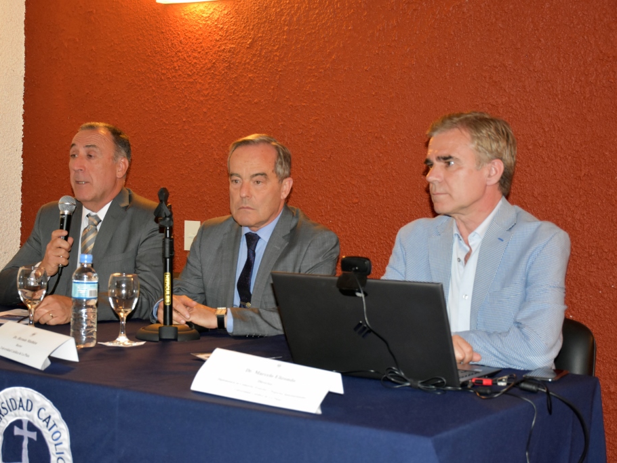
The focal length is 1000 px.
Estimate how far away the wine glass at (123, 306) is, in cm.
239.3
